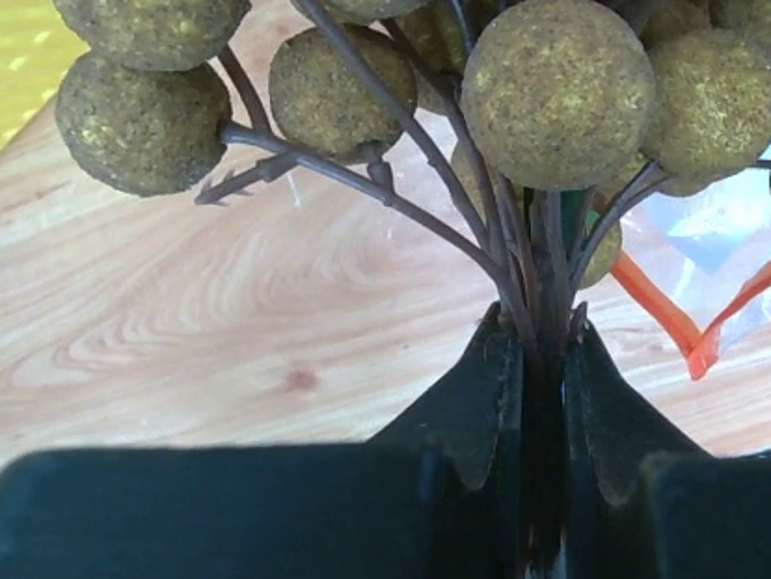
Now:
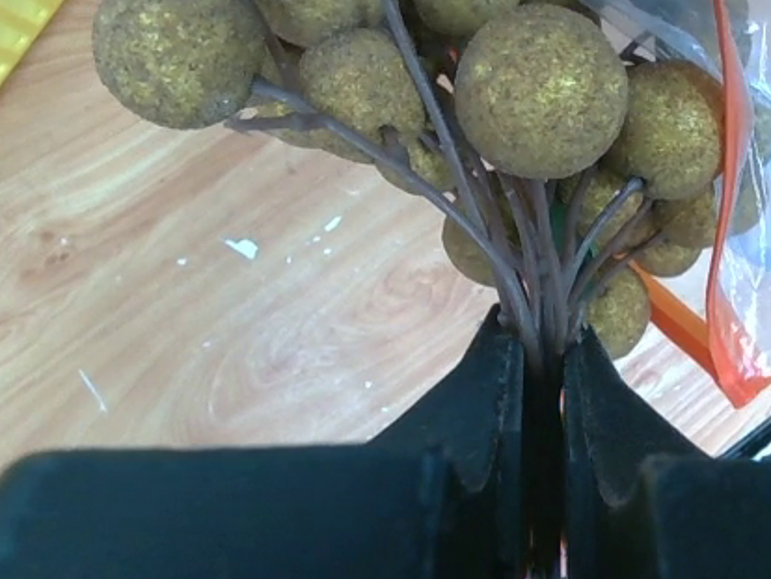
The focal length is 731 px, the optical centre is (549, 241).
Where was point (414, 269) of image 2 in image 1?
hidden
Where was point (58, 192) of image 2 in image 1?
out of view
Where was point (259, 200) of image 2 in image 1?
hidden
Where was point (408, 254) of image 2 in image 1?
hidden
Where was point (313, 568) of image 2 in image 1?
on the gripper
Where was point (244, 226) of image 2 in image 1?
hidden
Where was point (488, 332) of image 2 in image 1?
on the gripper
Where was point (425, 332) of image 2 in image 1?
hidden
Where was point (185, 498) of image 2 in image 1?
on the gripper
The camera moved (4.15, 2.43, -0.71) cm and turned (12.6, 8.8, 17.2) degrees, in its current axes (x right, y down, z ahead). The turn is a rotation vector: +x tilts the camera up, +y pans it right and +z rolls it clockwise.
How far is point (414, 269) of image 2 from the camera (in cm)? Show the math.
Match in image 1: hidden, so can't triangulate
Depth by eye ≈ 34.9 cm
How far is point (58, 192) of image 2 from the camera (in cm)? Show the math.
Match in image 1: out of view, so can't triangulate
Depth by eye ≈ 32.2 cm
